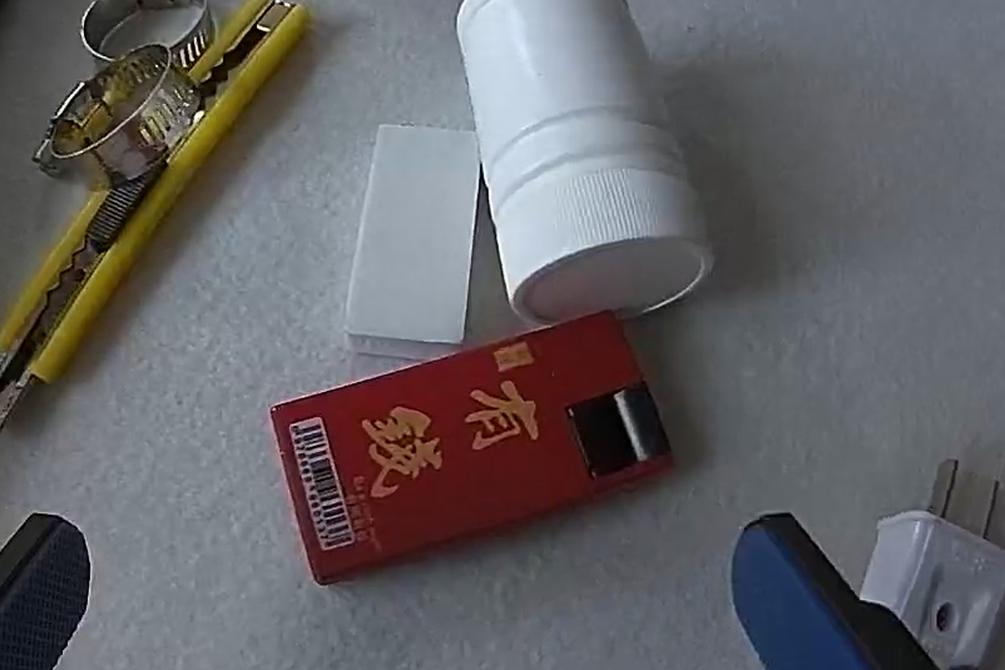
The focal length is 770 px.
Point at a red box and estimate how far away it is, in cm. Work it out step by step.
Pixel: (474, 443)
Endpoints: (289, 498), (646, 386)
Size in pixels = √((646 − 289)² + (498 − 386)²) = 374 px
Real size ≈ 6.8 cm
Depth = focal length × real size ÷ size in pixels = 770 × 6.8 ÷ 374 = 14.0 cm
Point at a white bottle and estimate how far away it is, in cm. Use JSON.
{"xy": [580, 135], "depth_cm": 13.0}
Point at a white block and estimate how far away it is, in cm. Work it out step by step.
Pixel: (412, 237)
Endpoints: (356, 235), (476, 248)
Size in pixels = √((476 − 356)² + (248 − 235)²) = 121 px
Real size ≈ 2.4 cm
Depth = focal length × real size ÷ size in pixels = 770 × 2.4 ÷ 121 = 15.3 cm
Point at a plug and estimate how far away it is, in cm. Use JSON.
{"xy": [942, 575], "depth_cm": 11.2}
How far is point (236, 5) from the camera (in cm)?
19.4
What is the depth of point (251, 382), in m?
0.150
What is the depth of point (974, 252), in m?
0.159
